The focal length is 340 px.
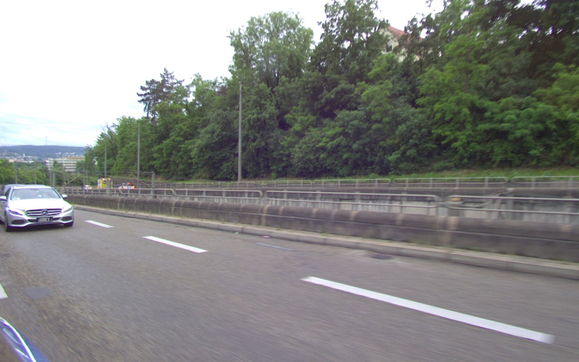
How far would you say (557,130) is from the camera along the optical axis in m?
21.8

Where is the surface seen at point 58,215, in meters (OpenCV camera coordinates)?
(-8.37, 1.21, 12.48)

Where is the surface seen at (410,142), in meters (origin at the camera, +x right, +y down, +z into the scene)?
(9.38, -2.93, 26.20)

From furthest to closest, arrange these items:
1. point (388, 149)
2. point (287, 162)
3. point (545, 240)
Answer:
point (287, 162)
point (388, 149)
point (545, 240)

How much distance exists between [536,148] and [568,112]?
258 centimetres

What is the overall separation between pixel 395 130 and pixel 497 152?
7968 millimetres

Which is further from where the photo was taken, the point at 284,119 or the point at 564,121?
the point at 284,119

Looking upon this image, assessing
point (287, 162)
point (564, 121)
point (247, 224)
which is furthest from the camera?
point (287, 162)

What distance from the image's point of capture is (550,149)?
70.2 feet

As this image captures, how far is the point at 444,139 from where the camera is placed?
2585cm

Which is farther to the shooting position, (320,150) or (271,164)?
(271,164)

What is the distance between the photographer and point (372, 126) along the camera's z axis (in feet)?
90.9

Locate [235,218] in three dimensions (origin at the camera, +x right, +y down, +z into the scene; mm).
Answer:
(-1733, 1157, 10969)

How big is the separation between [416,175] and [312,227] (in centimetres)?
1914

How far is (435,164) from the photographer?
2522cm

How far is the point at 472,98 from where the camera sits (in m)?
23.0

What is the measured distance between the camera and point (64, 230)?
11.5 m

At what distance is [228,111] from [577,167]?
142 feet

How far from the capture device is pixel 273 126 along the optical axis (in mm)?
37654

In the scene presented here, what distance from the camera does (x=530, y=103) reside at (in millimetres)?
21809

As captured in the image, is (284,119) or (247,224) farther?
(284,119)

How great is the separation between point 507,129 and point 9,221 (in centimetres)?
2733

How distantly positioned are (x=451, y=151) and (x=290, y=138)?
17.8 m
